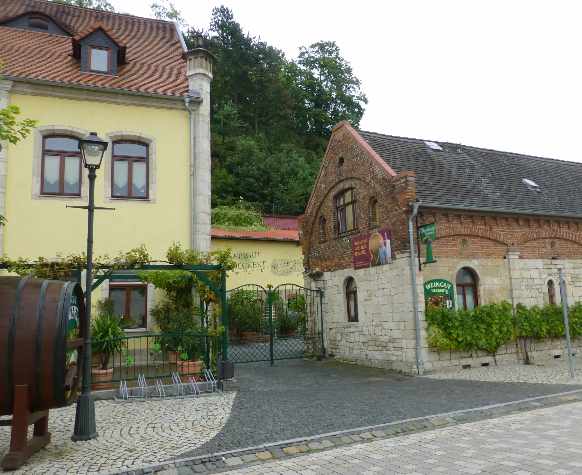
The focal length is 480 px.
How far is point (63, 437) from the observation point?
6488mm

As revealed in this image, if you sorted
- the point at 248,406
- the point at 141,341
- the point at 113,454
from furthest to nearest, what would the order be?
the point at 141,341 > the point at 248,406 > the point at 113,454

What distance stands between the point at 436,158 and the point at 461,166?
894 millimetres

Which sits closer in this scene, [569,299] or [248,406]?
[248,406]

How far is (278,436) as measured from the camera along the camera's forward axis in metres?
6.36

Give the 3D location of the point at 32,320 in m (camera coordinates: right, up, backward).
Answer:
(-2.85, -0.91, -5.32)

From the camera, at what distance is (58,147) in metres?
12.8

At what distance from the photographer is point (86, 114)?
42.7ft

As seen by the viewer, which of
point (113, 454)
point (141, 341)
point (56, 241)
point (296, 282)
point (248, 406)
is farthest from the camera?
point (296, 282)

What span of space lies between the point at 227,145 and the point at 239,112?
5193 mm

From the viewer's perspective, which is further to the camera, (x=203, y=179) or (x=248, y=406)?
(x=203, y=179)

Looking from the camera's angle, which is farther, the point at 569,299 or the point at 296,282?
the point at 296,282

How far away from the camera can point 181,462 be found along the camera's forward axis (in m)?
5.37

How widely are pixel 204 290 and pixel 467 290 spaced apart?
7450mm

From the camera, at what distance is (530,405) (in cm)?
820

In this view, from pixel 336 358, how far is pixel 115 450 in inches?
430

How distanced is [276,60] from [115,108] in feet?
112

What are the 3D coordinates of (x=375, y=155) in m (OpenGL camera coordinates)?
(2.49, 2.44, -14.33)

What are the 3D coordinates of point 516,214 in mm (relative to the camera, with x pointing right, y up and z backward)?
(6699, 676, -14398)

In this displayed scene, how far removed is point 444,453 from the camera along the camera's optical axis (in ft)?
18.2

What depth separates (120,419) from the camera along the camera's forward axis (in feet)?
24.7

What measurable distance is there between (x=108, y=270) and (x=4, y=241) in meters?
4.31

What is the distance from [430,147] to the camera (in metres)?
16.8
